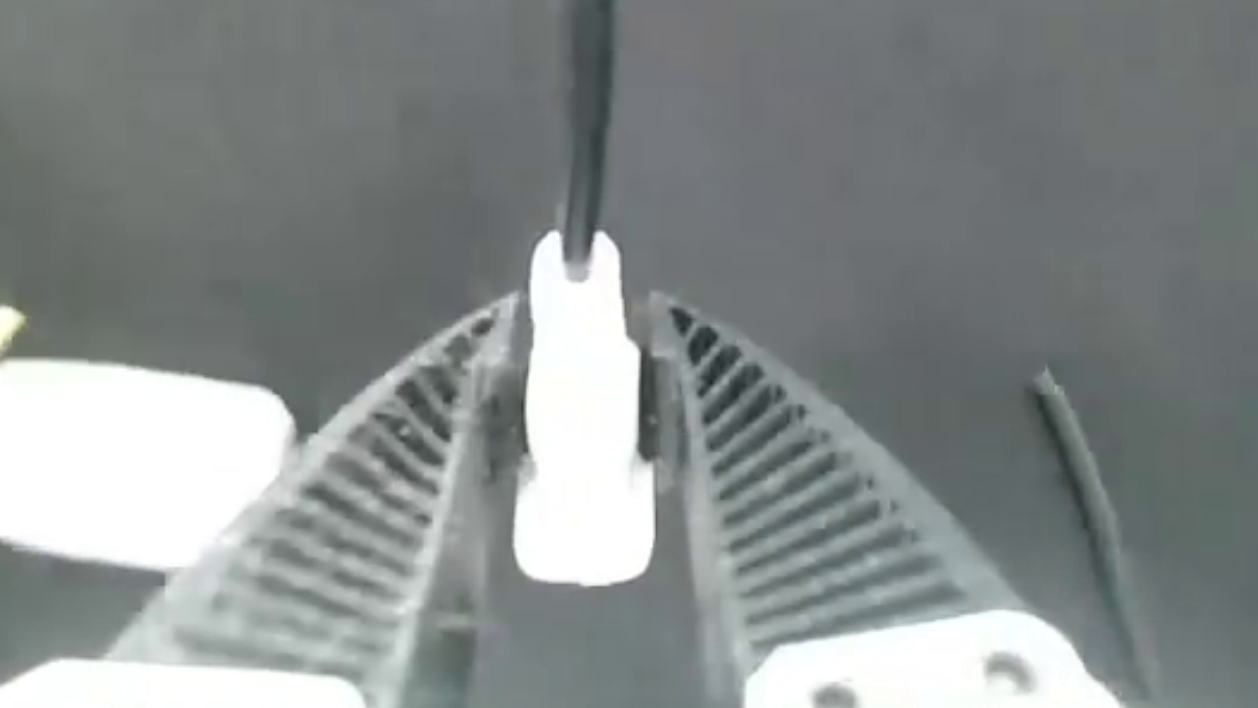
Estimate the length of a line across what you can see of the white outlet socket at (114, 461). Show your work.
True span ≈ 3.5 cm
Edge pixels: (100, 562), (127, 368)
Apparent span = √((127 - 100)² + (562 - 368)²) = 196 px
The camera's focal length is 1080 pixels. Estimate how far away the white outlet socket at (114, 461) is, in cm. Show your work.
Depth = focal length × true span / apparent span = 1080 × 3.5 / 196 = 19.3 cm
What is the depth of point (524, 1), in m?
0.220
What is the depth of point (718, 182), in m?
0.220
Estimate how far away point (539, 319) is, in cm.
12.9
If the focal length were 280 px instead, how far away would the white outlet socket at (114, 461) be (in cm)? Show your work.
Depth = focal length × true span / apparent span = 280 × 3.5 / 196 = 5.0 cm
